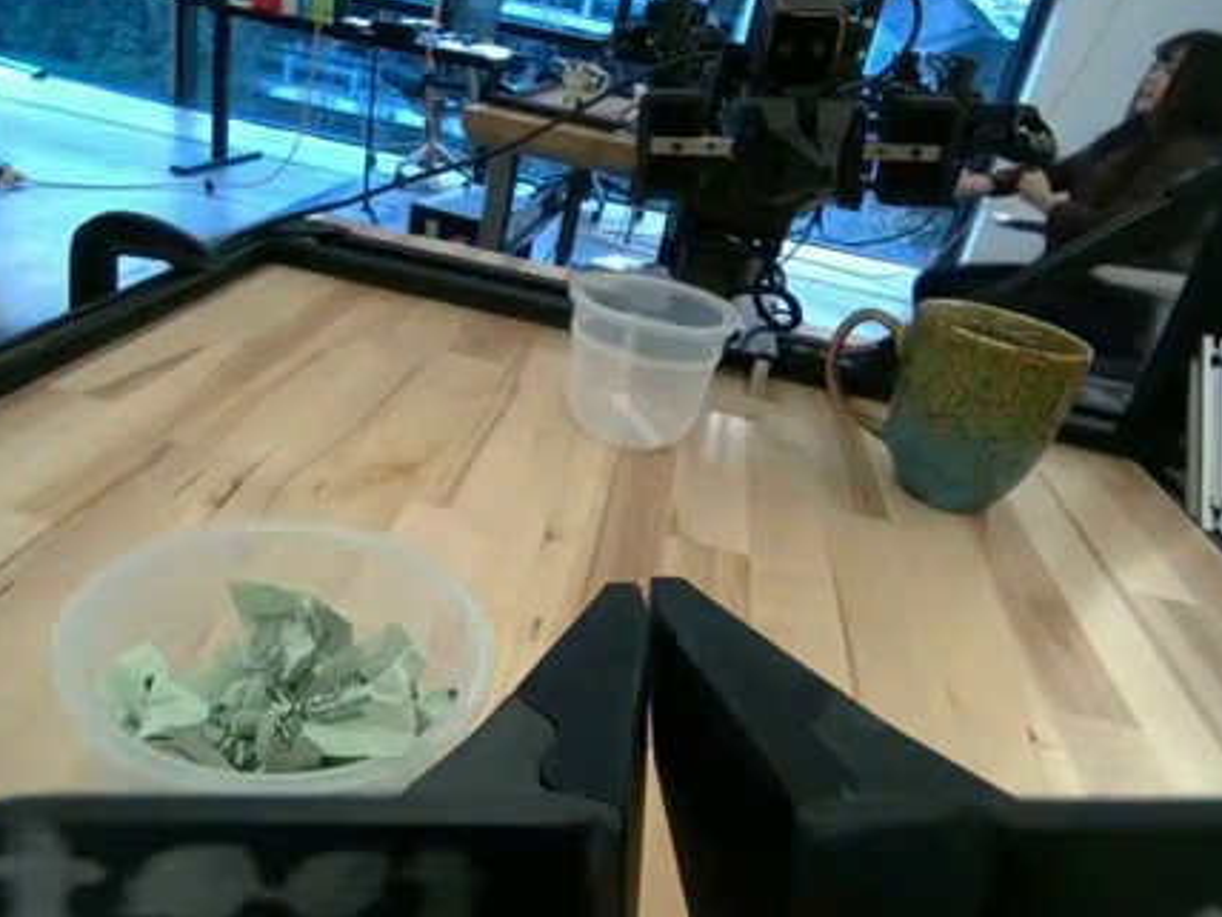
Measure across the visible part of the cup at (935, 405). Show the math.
Real size ≈ 12.7 cm
Edges: (897, 481), (984, 308)
Apparent size = √((984 − 897)² + (481 − 308)²) = 194 px
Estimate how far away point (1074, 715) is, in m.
0.408
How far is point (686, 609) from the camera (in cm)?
9.5
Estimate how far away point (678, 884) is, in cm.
28.8
